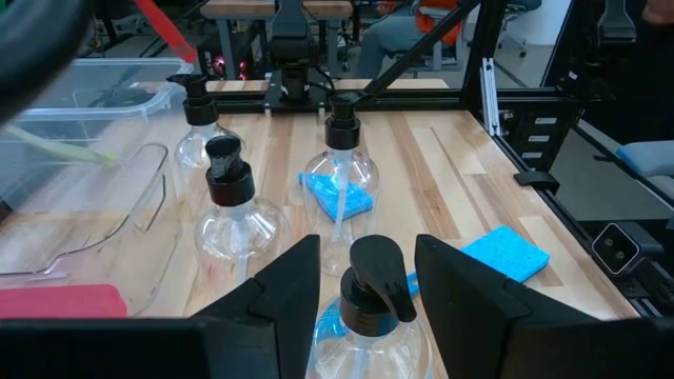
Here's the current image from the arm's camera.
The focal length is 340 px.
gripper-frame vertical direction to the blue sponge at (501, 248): Down
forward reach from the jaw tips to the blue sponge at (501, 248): 9.4 inches
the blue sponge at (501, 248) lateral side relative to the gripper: Right
